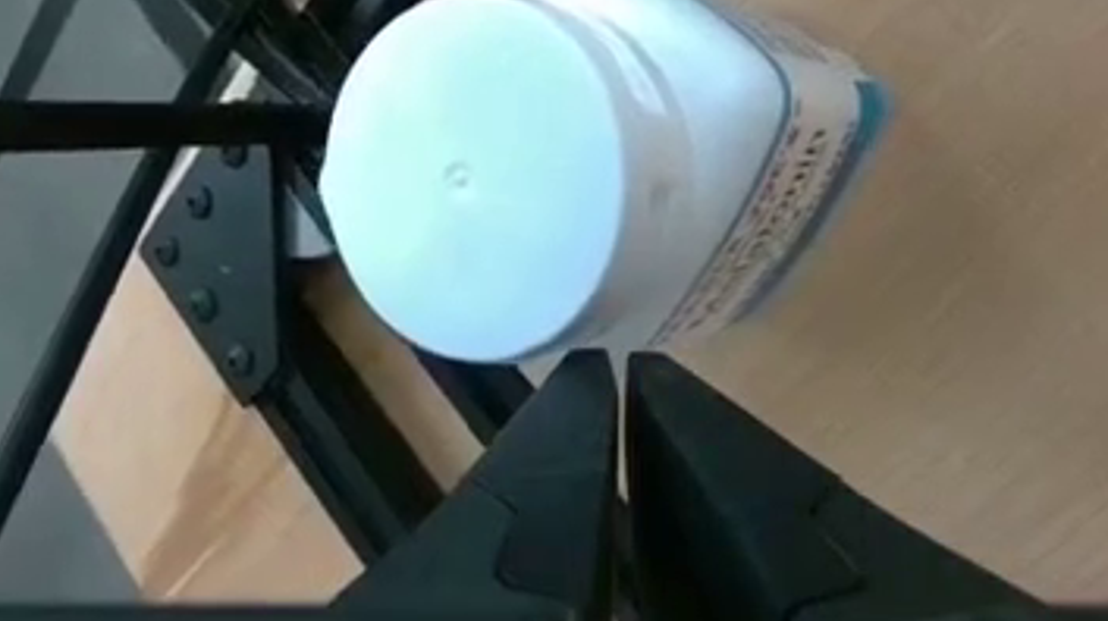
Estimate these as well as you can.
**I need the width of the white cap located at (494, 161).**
3.7 centimetres

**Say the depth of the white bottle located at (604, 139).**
9.6 centimetres

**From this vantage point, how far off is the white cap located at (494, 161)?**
10.1 centimetres

